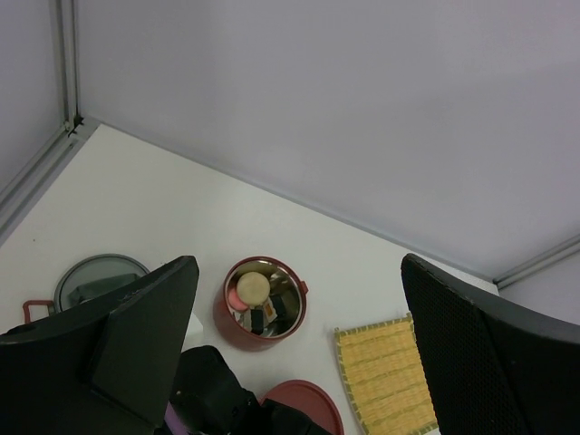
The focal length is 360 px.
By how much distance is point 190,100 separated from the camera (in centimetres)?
69.0

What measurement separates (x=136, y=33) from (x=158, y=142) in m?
0.237

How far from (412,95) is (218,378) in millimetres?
552

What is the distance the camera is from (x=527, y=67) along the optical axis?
22.30 inches

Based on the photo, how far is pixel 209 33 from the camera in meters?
0.585

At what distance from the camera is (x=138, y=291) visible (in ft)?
0.336

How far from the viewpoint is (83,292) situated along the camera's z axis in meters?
0.513

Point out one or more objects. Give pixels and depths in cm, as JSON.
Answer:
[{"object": "grey round disc", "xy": [91, 272], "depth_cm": 56.1}]

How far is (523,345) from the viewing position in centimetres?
6.8

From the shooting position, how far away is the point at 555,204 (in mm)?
789

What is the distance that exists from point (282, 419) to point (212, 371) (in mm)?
82

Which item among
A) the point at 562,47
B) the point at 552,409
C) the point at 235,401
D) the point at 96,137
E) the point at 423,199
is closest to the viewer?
the point at 552,409

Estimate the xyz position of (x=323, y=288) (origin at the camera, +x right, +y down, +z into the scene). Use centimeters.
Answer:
(6.0, 14.9, 74.8)

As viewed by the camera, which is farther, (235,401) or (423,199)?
(423,199)

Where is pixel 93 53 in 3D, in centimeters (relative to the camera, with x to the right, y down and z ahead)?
(-36.8, -30.2, 64.0)

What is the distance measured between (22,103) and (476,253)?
1053 millimetres

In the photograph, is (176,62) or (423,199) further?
(423,199)

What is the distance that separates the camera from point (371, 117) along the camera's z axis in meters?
0.671
